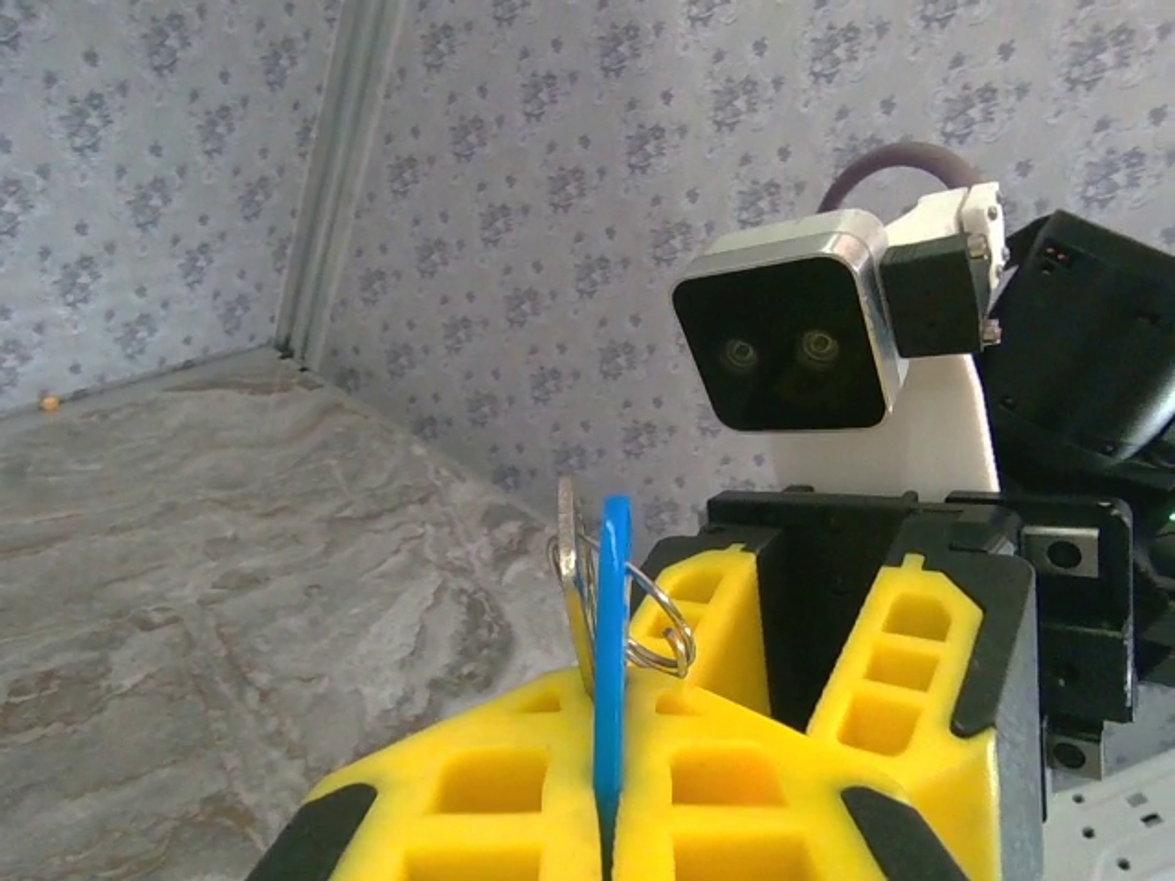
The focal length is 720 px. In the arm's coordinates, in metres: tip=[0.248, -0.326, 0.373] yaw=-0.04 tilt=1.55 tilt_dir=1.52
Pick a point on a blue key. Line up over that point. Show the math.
Blue key: at (608, 606)
Where the gripper would land: below the image
Error right in the image ≈ -0.010 m
Error up in the image ≈ -0.012 m, ignoring height (the point only appears above the landing spot because of the viewpoint)
Image right, in the arm's axes = (cos(yaw), sin(yaw)) = (cos(-0.04), sin(-0.04)) = (0.999, -0.040)
Image up, in the arm's axes = (-sin(yaw), cos(yaw)) = (0.040, 0.999)
Move = error right · image right + error up · image up = -0.010 · (0.999, -0.040) + (-0.012) · (0.040, 0.999) = (-0.010, -0.012) m
Target = tip + move = (0.248, -0.326) + (-0.010, -0.012) = (0.238, -0.338) m
Length of the move = √((-0.010)² + (-0.012)²) = 0.016 m
Lined up already (within 0.02 m)? 0.016 < 0.02, so yes
